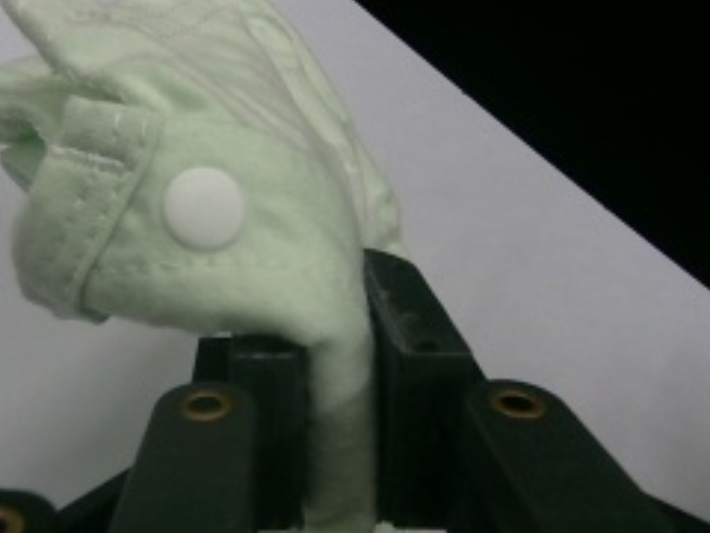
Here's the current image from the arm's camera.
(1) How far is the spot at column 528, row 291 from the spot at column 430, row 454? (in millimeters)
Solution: Measured in 3D, the distance from the spot at column 528, row 291 to the spot at column 430, row 454 is 303 millimeters.
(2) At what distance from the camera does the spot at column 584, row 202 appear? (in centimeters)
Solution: In camera coordinates, the spot at column 584, row 202 has a depth of 45.5 centimeters.
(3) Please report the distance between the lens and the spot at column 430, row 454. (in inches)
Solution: The estimated depth of the spot at column 430, row 454 from the camera is 3.1 inches.
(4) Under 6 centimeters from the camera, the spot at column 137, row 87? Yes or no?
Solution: no
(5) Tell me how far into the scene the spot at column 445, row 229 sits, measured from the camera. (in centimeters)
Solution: From the lens, the spot at column 445, row 229 is about 36.9 centimeters away.
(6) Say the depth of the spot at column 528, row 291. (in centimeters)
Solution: The z-distance from the camera to the spot at column 528, row 291 is 37.1 centimeters.
